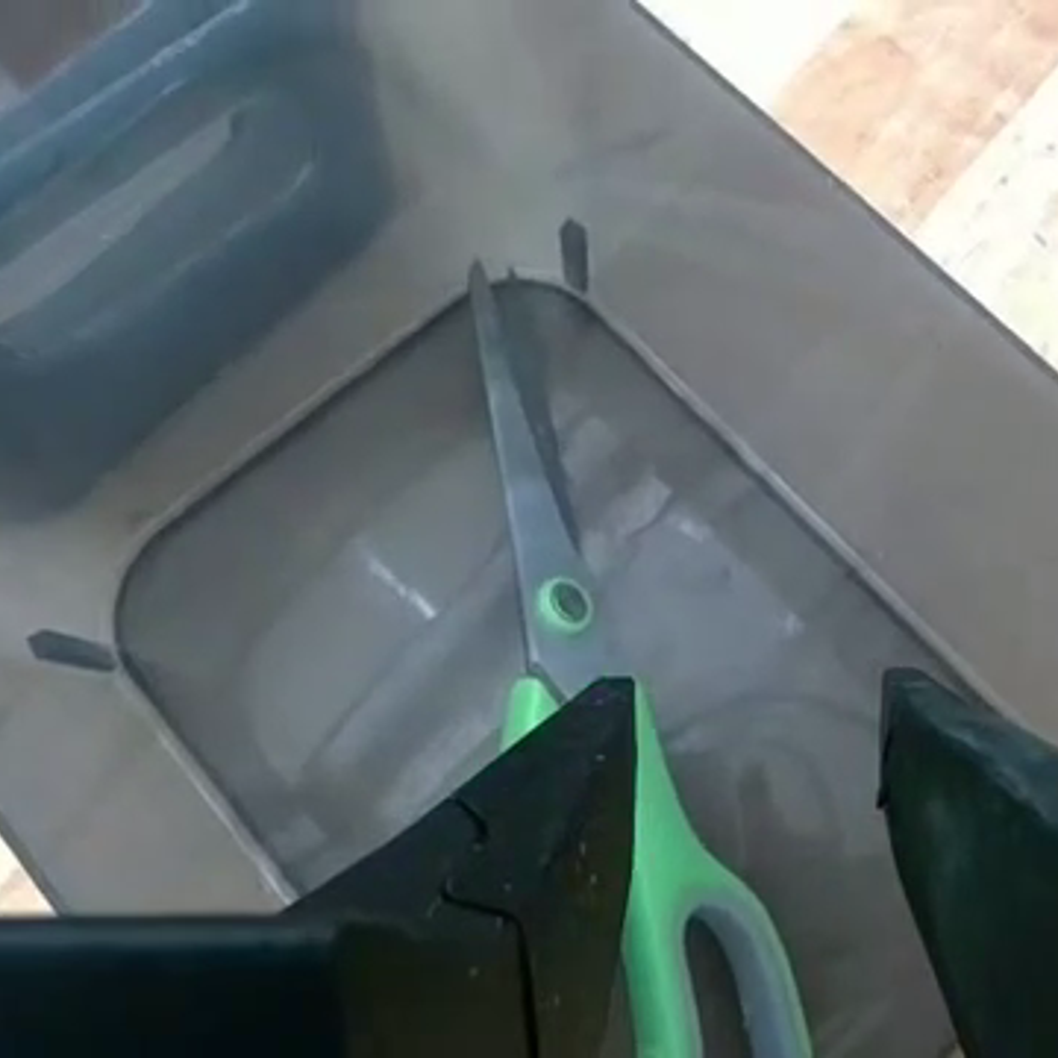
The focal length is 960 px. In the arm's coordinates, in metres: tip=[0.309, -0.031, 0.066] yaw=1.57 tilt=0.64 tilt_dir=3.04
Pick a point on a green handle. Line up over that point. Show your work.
Green handle: pixel (686, 912)
Going straight down, the gripper lands at: (687, 752)
Offset right in the picture ≈ -0.003 m
Offset up in the picture ≈ -0.027 m
Picture right, in the arm's axes = (cos(yaw), sin(yaw)) = (cos(1.57), sin(1.57)) = (0.001, 1.000)
Picture up, in the arm's axes = (-sin(yaw), cos(yaw)) = (-1.000, 0.001)
Move = offset right × picture right + offset up × picture up = -0.003 × (0.001, 1.000) + (-0.027) × (-1.000, 0.001) = (0.027, -0.003) m
New position = tip + move = (0.309, -0.031) + (0.027, -0.003) = (0.336, -0.034) m
Length of the move = √(0.027² + (-0.003)²) = 0.027 m
Lined up to begin with (within 0.02 m)? 0.027 ≥ 0.02, so no
